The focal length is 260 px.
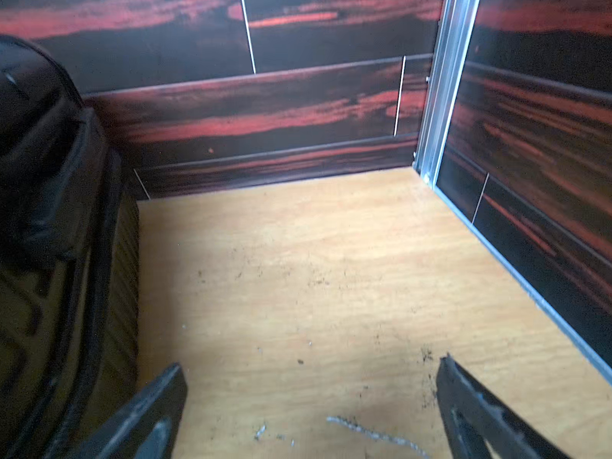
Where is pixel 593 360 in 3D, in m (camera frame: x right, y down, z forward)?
(0.226, 0.096, 0.207)

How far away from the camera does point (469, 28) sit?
35.6cm

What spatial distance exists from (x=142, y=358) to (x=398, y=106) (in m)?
0.483

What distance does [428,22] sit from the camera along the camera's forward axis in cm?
38.6

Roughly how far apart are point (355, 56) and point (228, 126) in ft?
0.738

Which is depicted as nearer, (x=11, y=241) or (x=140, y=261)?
(x=11, y=241)

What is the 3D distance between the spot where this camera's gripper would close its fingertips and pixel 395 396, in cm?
13.3

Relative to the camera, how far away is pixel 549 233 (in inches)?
11.25

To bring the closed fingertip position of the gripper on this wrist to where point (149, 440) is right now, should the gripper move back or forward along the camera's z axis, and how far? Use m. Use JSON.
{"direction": "back", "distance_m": 0.021}

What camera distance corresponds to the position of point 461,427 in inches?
3.18

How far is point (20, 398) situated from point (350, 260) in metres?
0.265

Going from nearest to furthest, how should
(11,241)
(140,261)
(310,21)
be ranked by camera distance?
(11,241) → (140,261) → (310,21)

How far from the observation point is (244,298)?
267mm

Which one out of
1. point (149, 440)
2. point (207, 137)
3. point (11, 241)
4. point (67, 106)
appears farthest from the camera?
point (207, 137)

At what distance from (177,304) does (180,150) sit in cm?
27.4

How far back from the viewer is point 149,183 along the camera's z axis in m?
0.457

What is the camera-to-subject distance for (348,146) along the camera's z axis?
47.3 centimetres

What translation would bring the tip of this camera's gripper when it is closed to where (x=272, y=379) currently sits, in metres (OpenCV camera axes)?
(-0.025, 0.061, 0.109)

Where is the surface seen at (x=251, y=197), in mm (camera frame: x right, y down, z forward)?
(-91, -49, 424)

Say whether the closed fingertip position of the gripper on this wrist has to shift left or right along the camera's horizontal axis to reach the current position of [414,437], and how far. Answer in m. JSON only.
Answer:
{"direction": "right", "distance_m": 0.073}

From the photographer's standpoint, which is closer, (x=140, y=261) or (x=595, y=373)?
(x=595, y=373)

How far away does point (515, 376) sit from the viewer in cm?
19.9

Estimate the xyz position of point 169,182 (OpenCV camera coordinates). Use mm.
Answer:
(-247, -79, 459)

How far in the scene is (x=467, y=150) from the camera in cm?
39.1

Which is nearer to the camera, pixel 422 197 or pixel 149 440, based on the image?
pixel 149 440

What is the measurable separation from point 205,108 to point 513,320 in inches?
18.25

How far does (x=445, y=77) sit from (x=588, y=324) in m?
0.344
